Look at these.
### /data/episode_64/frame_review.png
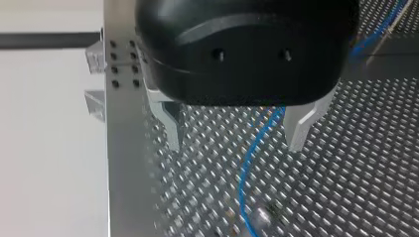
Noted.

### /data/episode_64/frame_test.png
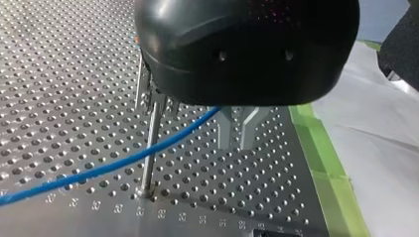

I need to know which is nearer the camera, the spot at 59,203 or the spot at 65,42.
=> spot at 59,203
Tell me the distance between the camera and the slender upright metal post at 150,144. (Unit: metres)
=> 0.256
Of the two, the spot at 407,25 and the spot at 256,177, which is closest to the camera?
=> spot at 256,177
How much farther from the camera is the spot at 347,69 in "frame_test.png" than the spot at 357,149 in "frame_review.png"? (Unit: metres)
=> 0.260
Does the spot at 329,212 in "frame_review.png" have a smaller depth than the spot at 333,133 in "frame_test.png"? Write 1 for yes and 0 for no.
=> 1
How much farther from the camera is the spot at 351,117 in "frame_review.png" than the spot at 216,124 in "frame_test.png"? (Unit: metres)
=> 0.064
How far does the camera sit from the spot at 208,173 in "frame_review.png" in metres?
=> 0.376
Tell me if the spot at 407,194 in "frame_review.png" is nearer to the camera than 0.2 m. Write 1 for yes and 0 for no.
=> 0
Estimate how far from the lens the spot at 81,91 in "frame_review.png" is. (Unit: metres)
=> 0.465
